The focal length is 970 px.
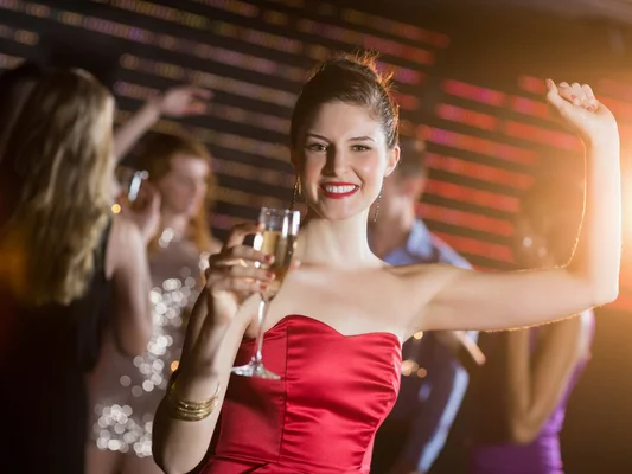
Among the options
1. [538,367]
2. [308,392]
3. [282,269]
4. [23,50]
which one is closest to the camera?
[282,269]

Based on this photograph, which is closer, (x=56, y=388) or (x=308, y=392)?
(x=308, y=392)

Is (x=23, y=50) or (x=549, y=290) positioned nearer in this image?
(x=549, y=290)

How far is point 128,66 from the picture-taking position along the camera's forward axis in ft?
15.6

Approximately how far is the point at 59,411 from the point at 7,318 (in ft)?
0.96

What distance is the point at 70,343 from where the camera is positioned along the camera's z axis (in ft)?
8.57

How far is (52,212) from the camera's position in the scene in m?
2.60

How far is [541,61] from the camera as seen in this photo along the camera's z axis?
5.30 m

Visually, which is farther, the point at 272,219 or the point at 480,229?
the point at 480,229

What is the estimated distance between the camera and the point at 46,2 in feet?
15.3

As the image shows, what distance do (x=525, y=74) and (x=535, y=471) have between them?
269 centimetres

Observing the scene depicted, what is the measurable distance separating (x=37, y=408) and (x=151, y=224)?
79cm

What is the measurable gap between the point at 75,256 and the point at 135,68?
92.2 inches

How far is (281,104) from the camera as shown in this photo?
497cm

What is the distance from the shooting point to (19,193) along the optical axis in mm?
2607

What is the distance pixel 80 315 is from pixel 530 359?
5.09 ft

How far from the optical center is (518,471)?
3332 mm

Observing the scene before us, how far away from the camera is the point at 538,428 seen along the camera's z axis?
327cm

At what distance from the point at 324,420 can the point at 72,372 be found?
960 millimetres

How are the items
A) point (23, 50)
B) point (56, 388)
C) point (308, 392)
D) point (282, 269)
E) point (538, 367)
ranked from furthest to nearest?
point (23, 50), point (538, 367), point (56, 388), point (308, 392), point (282, 269)

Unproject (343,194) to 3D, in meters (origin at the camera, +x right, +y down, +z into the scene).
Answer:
(0.06, -0.09, 1.99)

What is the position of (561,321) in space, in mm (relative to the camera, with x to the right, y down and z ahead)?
(823, 284, 3245)

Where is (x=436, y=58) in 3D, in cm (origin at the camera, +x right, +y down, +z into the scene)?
(66, -97, 526)
